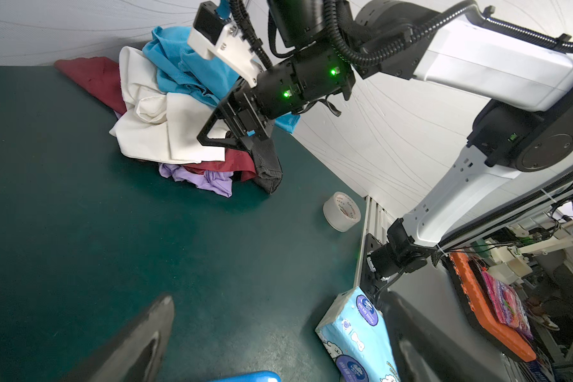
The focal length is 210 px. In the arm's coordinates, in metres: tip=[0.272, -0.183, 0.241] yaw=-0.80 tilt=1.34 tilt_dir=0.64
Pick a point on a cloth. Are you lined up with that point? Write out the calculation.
Cloth: at (214, 180)
Spot straight below the gripper: below the image
Error right in the image ~ -0.020 m
Error up in the image ~ 0.276 m
Image right, in the arm's axes = (cos(yaw), sin(yaw)) = (cos(-0.80), sin(-0.80)) = (0.697, -0.717)
Image up, in the arm's axes = (-sin(yaw), cos(yaw)) = (0.717, 0.697)
Move = error right * image right + error up * image up = -0.020 * (0.697, -0.717) + 0.276 * (0.717, 0.697) = (0.184, 0.207) m
Goal = tip + move = (0.272, -0.183) + (0.184, 0.207) = (0.456, 0.024) m
Length of the move = sqrt(0.184**2 + 0.207**2) = 0.277 m
Lined up (within 0.02 m)? 0.277 >= 0.02, so no
